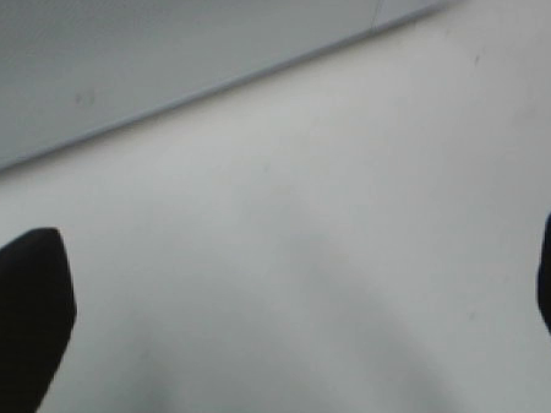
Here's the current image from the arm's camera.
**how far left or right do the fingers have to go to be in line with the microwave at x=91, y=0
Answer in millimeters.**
73 mm to the left

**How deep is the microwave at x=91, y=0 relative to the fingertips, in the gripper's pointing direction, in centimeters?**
about 11.2 cm

